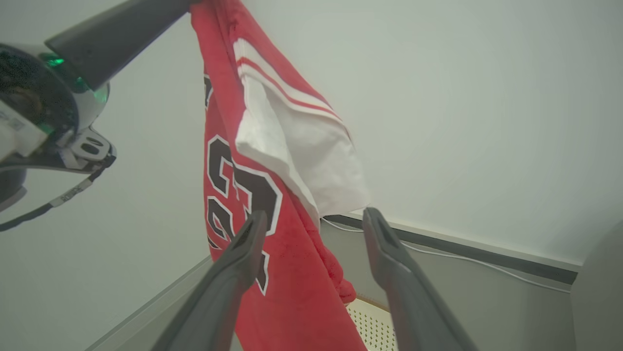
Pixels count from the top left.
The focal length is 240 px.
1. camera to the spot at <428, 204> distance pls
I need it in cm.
Estimated at 73.3 centimeters.
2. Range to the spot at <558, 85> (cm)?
Maybe 44.0 centimeters.
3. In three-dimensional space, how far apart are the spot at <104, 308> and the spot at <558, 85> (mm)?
Around 1176 millimeters, point to point.
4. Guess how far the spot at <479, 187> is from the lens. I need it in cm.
Somewhere near 62.2 centimeters.
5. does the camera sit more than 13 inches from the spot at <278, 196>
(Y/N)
N
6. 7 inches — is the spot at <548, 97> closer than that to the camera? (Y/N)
N
